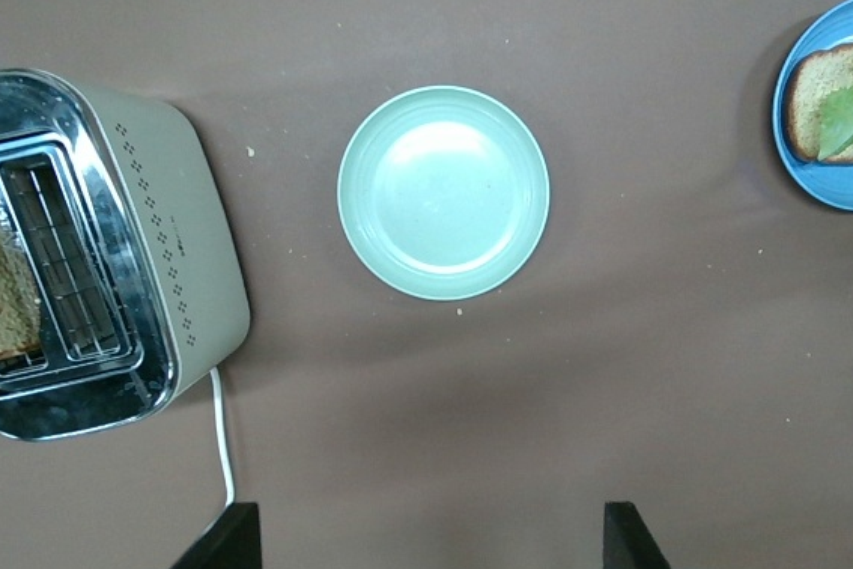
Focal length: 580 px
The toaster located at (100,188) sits 38.3 cm from the camera.
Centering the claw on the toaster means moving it 23.6 cm to the left and 11.2 cm up.
